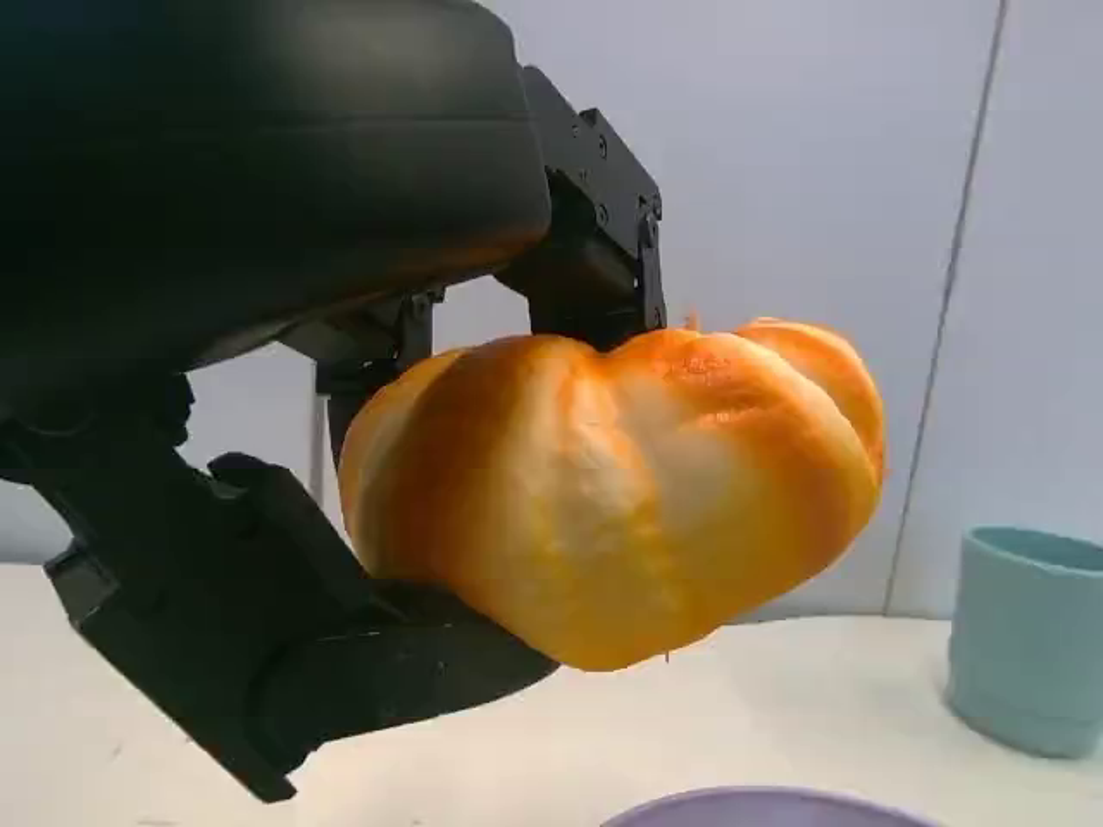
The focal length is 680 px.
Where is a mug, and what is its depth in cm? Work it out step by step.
Position in the image: (1026, 640)
Opposite edges: (1021, 750), (1037, 532)
Size in the image = √((1037 - 1021)² + (750 - 532)²) = 219 px
Actual size ≈ 11.2 cm
Depth = focal length · actual size / size in the image = 680 · 11.2 / 219 = 34.8 cm
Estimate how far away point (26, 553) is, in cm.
46.6
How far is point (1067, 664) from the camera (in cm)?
31.5
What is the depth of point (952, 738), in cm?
34.3
